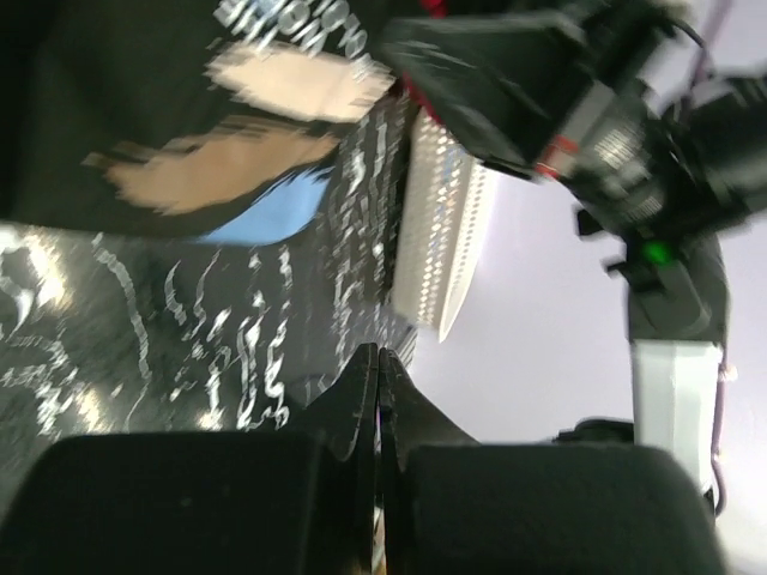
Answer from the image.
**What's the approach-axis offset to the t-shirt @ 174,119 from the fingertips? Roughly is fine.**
about 9 cm

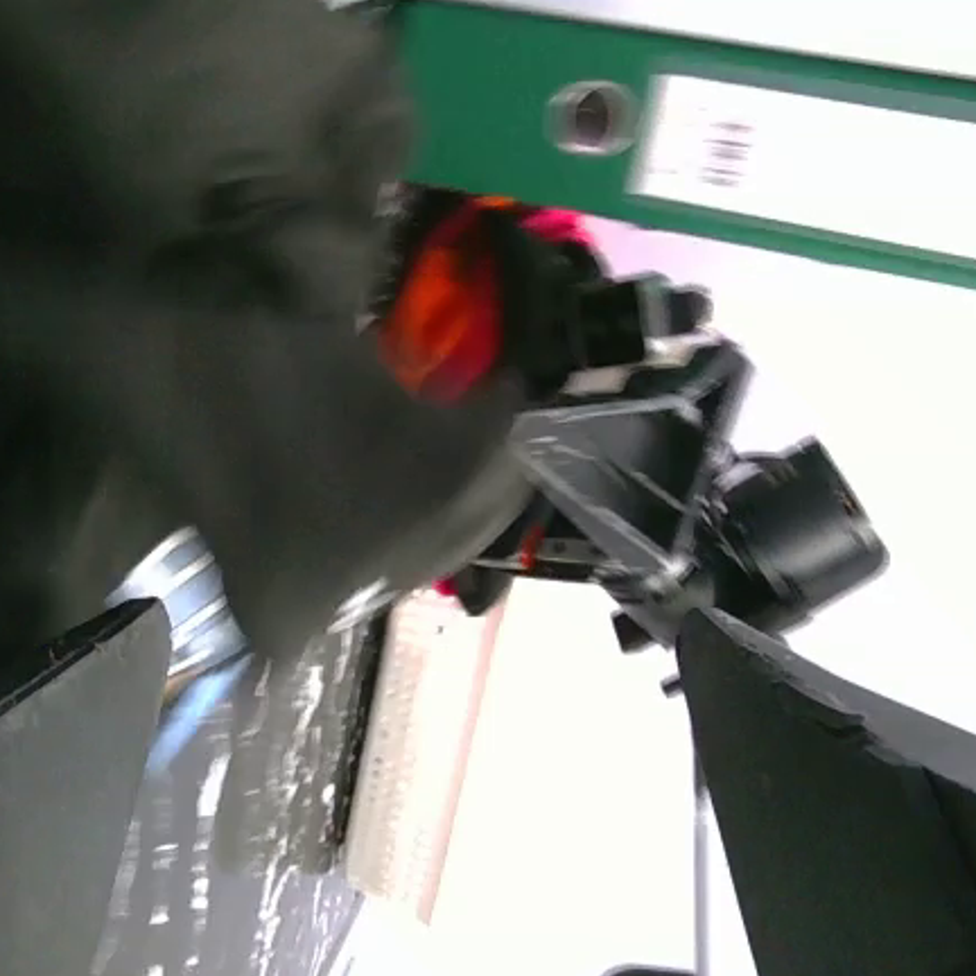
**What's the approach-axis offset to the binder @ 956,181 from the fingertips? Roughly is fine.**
about 23 cm

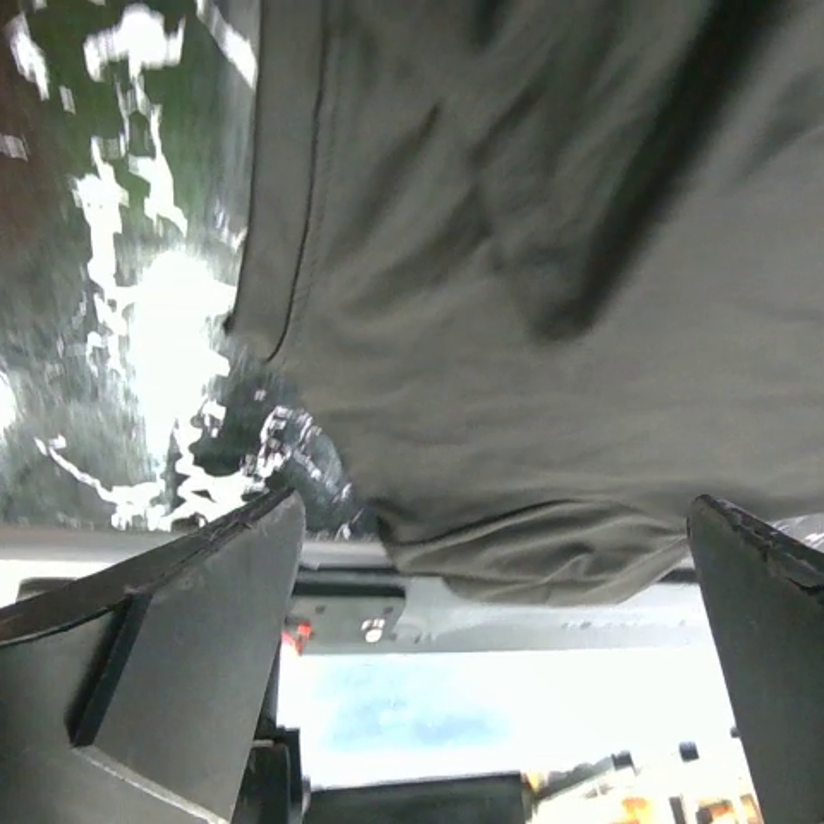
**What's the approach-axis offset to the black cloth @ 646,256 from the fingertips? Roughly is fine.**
about 11 cm

